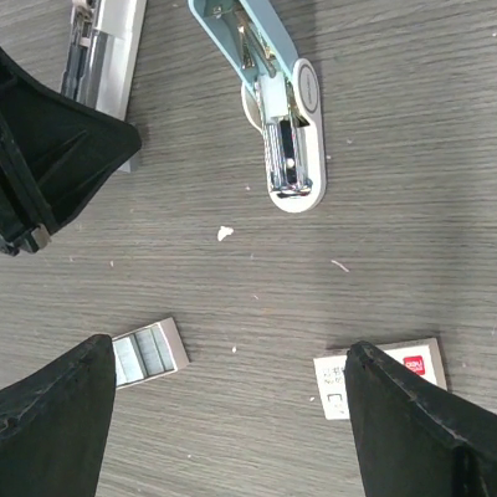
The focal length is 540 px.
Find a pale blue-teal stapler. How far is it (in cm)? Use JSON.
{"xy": [229, 6], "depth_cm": 19.6}
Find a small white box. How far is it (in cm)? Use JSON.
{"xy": [419, 352], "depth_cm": 22.7}
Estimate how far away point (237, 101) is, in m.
0.266
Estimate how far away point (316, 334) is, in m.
0.266
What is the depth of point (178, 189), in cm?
29.3
